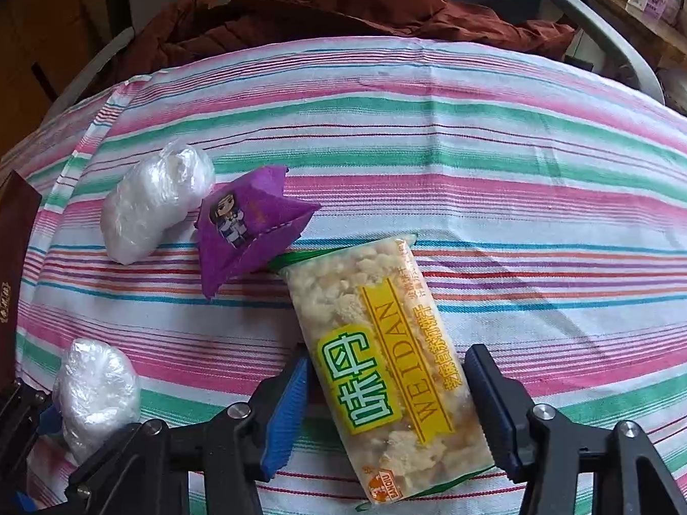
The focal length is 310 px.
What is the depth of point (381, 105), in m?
0.177
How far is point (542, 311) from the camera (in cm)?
12.7
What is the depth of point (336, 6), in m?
0.259
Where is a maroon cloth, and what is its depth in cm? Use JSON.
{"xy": [237, 28], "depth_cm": 26.3}
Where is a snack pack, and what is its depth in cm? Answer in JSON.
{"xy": [378, 342], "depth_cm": 10.3}
